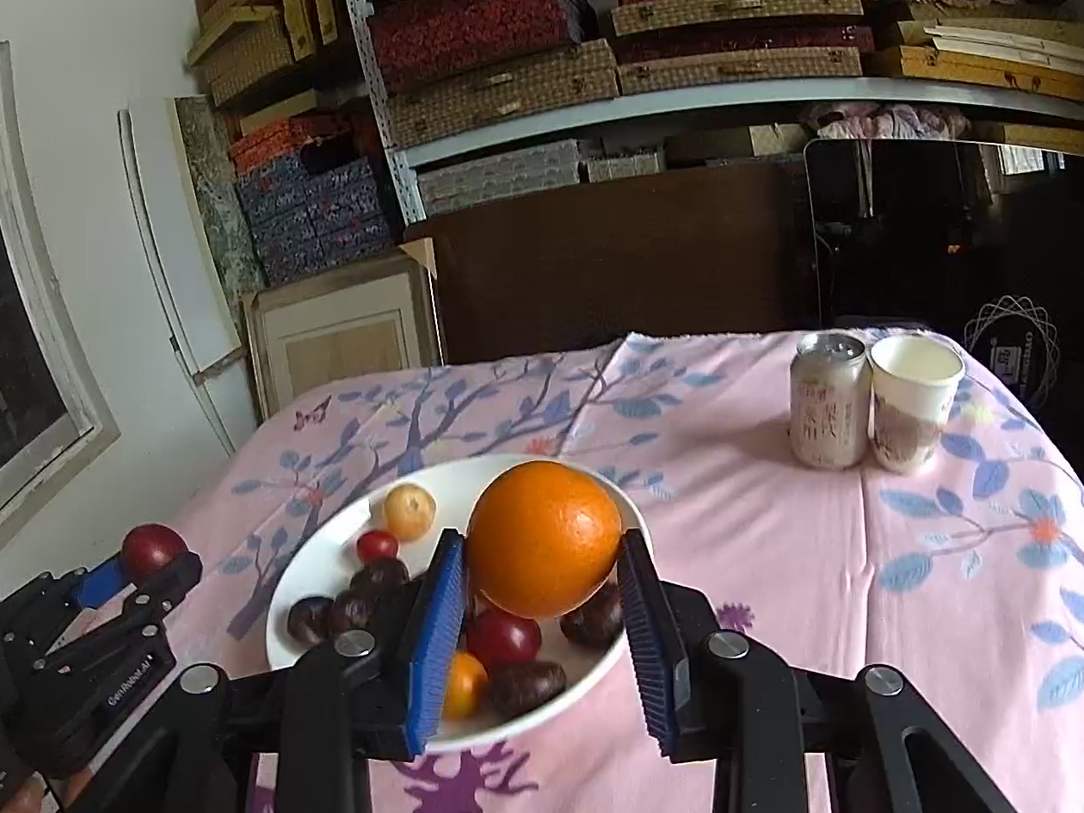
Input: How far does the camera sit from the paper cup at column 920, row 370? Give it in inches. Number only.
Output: 12.2
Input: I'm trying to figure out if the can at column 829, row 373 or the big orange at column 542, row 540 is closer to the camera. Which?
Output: big orange
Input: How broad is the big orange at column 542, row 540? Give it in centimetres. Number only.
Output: 3.4
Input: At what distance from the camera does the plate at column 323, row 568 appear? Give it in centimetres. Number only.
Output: 36.3
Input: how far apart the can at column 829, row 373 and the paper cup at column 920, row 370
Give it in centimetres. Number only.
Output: 7.4
